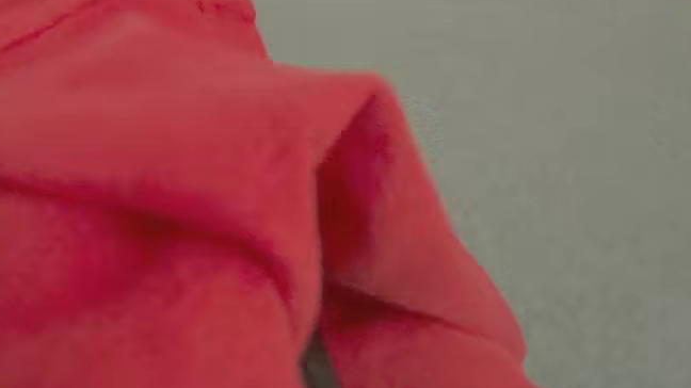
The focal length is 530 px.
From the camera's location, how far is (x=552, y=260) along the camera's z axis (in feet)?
0.779

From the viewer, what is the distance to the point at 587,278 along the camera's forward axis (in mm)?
238

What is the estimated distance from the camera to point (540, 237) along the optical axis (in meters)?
0.244

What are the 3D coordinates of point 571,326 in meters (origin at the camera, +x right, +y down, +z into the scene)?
(0.083, 0.050, 0.217)

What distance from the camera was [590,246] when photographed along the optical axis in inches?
9.98

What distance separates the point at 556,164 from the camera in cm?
28.7

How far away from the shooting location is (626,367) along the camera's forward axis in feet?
0.702

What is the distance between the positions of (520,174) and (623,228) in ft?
0.170

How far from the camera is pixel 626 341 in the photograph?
223 mm

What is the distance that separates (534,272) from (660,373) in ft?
0.183

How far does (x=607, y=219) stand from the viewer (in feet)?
0.890

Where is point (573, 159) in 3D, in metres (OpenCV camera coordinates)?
(0.115, -0.019, 0.296)

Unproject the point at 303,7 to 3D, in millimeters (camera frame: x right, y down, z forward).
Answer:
(-26, -114, 316)

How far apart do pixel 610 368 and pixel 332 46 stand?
19.9 centimetres

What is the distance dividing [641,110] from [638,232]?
4.90 inches

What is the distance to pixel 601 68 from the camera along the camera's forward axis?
0.385m
